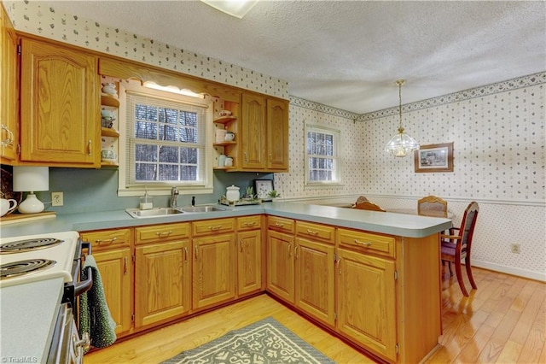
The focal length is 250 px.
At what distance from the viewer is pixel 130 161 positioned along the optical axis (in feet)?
8.41

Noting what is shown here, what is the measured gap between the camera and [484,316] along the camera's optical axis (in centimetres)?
232

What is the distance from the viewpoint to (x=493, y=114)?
136 inches

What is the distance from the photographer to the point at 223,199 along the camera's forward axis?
3.01m

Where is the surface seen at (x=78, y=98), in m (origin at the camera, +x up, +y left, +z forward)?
(0.66, 1.55, 2.02)

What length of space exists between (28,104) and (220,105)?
1.74 metres

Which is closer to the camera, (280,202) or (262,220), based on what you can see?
(262,220)

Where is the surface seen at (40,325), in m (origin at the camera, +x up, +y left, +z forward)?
(-0.31, 0.51, 0.55)

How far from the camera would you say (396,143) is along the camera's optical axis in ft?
11.5

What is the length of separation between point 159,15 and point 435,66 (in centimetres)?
293

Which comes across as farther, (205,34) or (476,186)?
(476,186)

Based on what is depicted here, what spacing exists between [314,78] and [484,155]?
2624 mm

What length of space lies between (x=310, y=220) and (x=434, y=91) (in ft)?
10.1

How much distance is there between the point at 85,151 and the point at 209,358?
72.7 inches

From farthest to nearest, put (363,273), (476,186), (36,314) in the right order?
1. (476,186)
2. (363,273)
3. (36,314)

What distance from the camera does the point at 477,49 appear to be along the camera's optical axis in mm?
2562

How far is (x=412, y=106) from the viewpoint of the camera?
4.33 metres

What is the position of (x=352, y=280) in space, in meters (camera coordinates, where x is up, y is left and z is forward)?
(-0.72, -0.59, 1.86)

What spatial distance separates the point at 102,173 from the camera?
93.9 inches

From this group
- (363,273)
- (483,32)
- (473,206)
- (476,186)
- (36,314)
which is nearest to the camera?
(36,314)

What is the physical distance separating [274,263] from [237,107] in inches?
70.4

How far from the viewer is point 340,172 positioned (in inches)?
187

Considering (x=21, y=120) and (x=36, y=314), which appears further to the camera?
(x=21, y=120)
